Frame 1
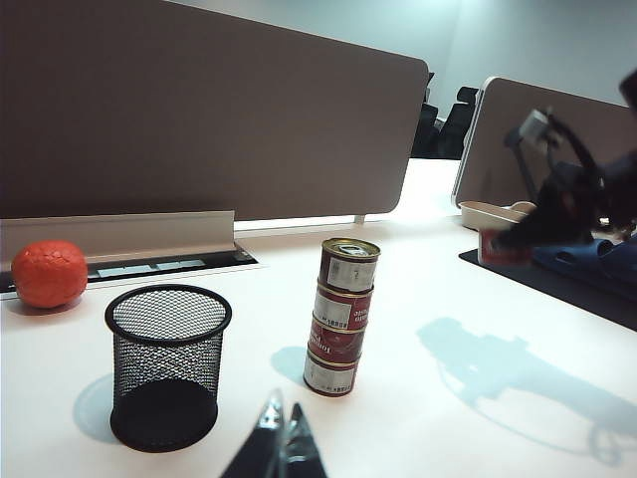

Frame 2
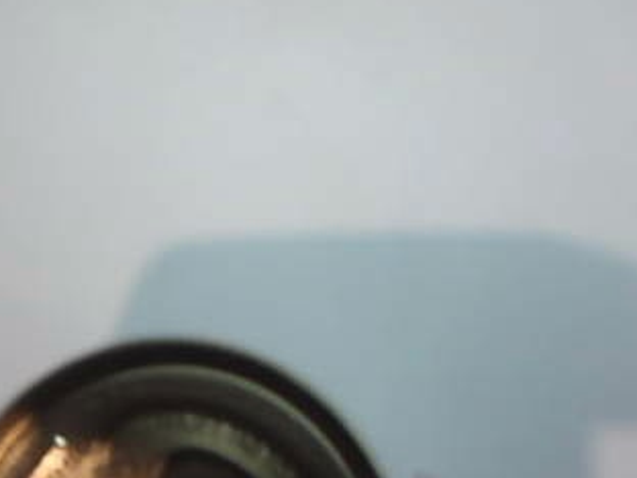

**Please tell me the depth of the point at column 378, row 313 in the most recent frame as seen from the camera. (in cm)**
I'd estimate 14.3 cm.

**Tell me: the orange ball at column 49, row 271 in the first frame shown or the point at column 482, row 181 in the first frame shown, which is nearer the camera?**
The orange ball at column 49, row 271 in the first frame shown is closest.

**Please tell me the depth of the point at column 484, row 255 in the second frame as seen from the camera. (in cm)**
Somewhere near 14.4 cm.

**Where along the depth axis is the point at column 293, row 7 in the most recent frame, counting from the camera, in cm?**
It's about 15.6 cm away.

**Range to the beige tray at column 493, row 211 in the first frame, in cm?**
111.5 cm from the camera.

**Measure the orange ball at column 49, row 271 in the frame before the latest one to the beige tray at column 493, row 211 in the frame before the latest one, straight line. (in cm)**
95.7 cm

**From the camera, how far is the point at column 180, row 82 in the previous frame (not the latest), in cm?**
Around 64.5 cm.

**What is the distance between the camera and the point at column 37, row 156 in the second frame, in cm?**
15.3 cm from the camera.

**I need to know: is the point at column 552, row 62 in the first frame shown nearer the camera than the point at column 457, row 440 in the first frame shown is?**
No

